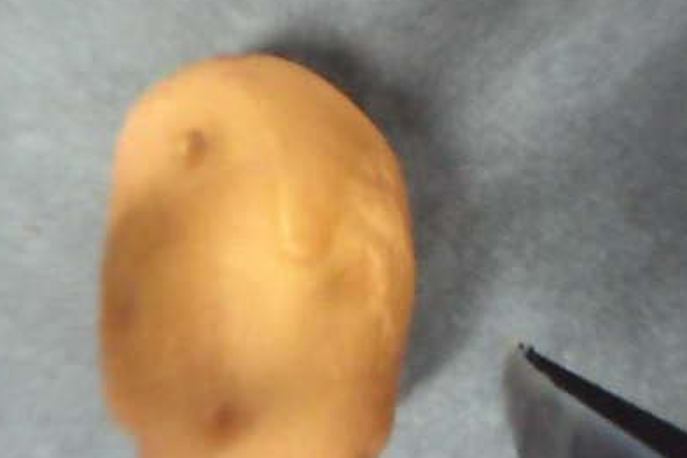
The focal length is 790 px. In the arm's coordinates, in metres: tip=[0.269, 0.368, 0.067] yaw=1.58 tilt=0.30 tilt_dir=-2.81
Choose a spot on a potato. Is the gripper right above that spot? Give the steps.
Potato: pixel (257, 282)
Where the gripper would land: (245, 360)
Offset right in the image ~ 0.002 m
Offset up in the image ~ 0.015 m
Image right, in the arm's axes = (cos(yaw), sin(yaw)) = (cos(1.58), sin(1.58)) = (-0.009, 1.000)
Image up, in the arm's axes = (-sin(yaw), cos(yaw)) = (-1.000, -0.009)
Move = offset right * image right + offset up * image up = 0.002 * (-0.009, 1.000) + 0.015 * (-1.000, -0.009) = (-0.015, 0.002) m
New position = tip + move = (0.269, 0.368) + (-0.015, 0.002) = (0.254, 0.370) m
Distance to move = sqrt((-0.015)**2 + 0.002**2) = 0.015 m
Lined up (within 0.02 m)? 0.015 < 0.02, so yes
